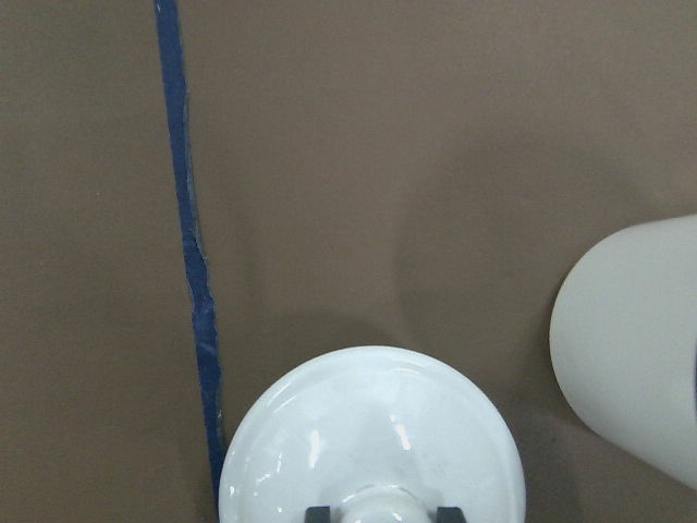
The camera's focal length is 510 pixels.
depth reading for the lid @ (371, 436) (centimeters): 17.1
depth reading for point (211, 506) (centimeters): 20.8
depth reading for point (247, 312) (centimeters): 21.1
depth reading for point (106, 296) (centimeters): 20.8
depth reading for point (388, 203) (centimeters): 21.5
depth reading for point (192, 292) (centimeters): 21.0
